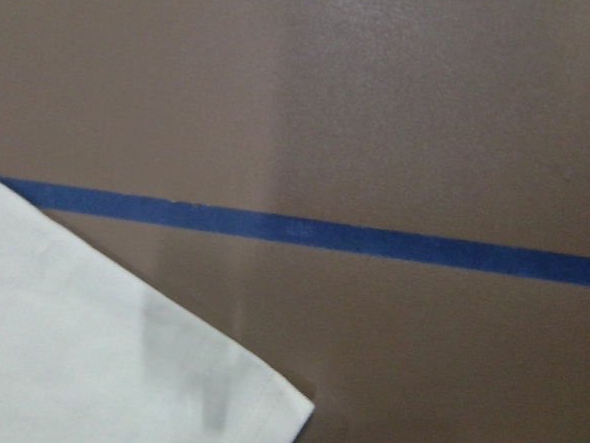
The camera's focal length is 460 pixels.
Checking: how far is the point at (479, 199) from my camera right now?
0.169m
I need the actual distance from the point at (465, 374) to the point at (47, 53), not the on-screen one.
0.204m
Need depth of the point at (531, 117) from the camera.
0.168m
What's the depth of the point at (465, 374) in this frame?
0.169m
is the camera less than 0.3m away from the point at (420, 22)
yes
